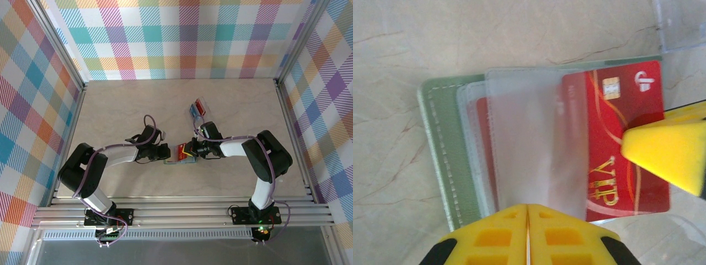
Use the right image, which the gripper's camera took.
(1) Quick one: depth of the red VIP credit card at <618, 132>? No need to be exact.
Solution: 12cm
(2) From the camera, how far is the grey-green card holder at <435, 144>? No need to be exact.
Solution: 9cm
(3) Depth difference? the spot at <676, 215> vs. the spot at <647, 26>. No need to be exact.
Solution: 7cm
